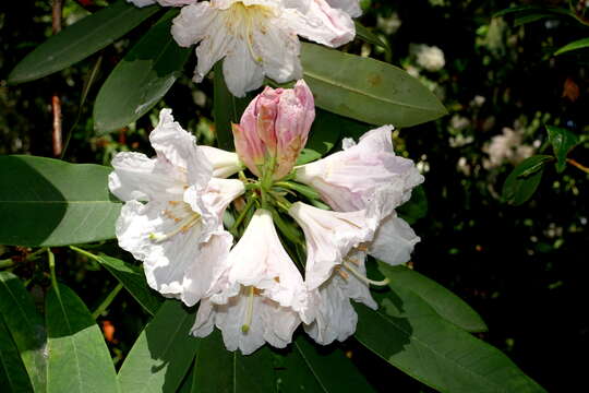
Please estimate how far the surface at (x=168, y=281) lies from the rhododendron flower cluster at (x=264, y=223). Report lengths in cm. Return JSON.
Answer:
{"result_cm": 4.0}
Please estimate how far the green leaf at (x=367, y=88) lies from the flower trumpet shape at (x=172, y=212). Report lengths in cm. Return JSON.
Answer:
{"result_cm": 9.7}
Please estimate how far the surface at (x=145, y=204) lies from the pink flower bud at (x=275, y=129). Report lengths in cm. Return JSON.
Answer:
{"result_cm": 5.8}
